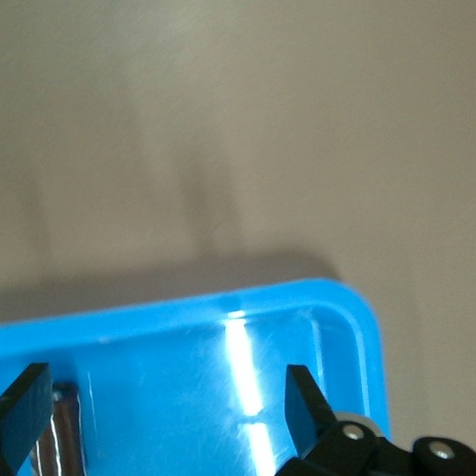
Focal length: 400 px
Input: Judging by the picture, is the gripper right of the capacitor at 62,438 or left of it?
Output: right
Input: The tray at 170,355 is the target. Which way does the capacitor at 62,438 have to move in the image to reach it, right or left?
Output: right
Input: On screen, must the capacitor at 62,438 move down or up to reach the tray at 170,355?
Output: up
